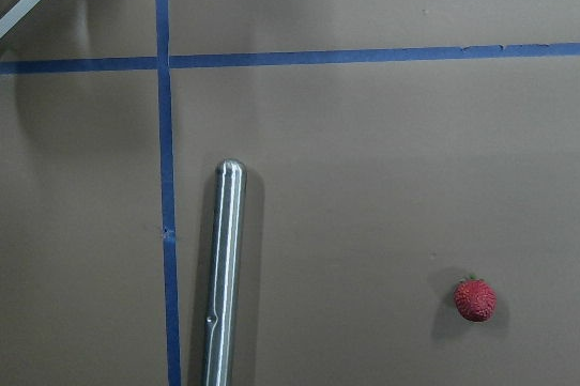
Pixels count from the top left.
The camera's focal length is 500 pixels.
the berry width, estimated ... 3.1 centimetres
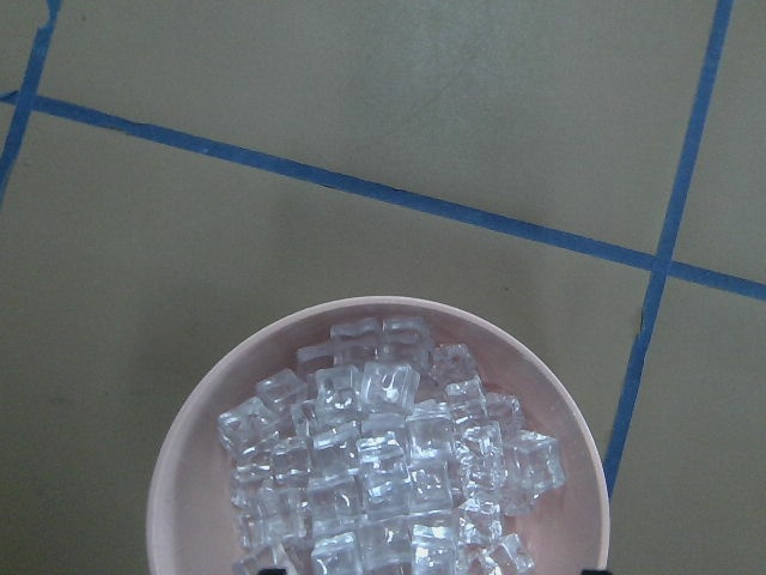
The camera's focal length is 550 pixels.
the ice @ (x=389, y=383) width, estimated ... 2.7 centimetres
